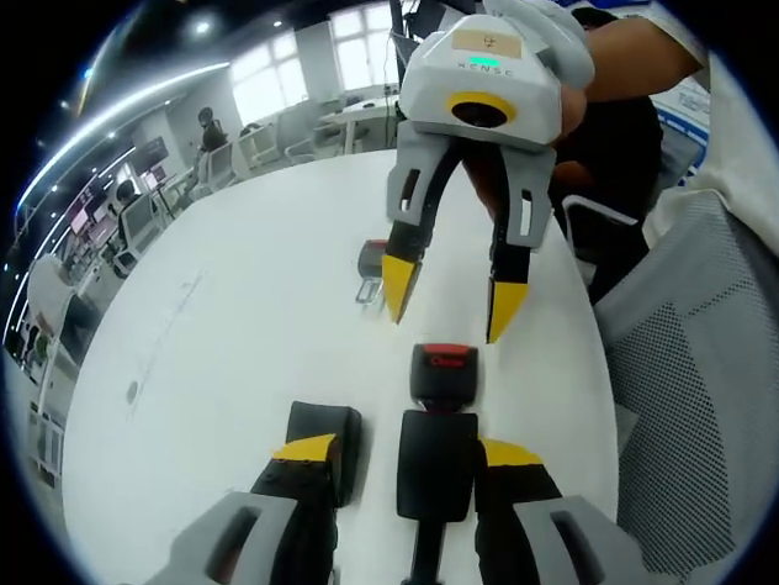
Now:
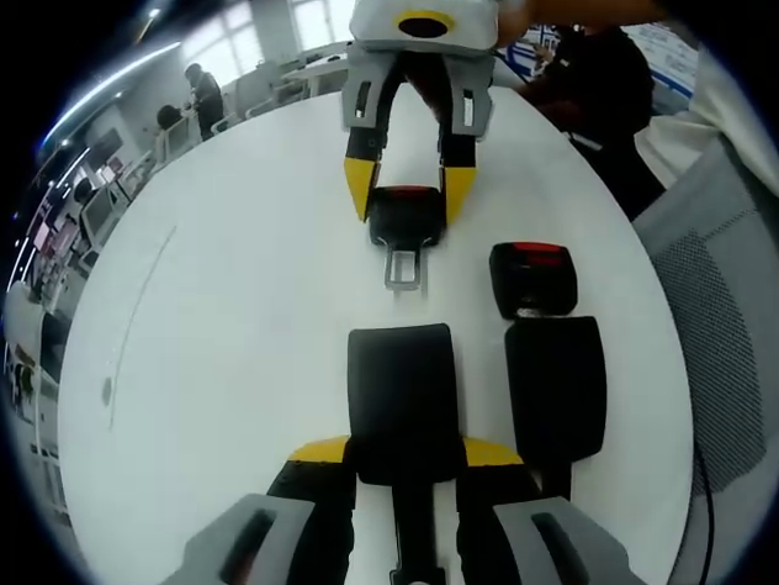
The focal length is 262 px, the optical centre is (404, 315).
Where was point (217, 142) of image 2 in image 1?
[254, 186]
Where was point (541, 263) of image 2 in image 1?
[445, 364]
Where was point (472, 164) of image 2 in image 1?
moved
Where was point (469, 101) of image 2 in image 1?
moved
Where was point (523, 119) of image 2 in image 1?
hidden
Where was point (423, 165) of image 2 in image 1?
hidden
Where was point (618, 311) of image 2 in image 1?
[534, 403]
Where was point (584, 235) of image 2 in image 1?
[524, 327]
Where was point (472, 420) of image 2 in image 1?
[369, 468]
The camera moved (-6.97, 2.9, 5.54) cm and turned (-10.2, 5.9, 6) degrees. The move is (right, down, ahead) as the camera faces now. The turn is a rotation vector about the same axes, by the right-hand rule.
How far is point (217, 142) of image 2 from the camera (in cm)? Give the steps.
In image 1: (254, 186)
Lens distortion: too large to triangulate
Depth ≈ 41.5 cm
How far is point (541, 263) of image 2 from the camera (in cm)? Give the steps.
In image 1: (445, 364)
Lens distortion: too large to triangulate
Depth ≈ 13.1 cm
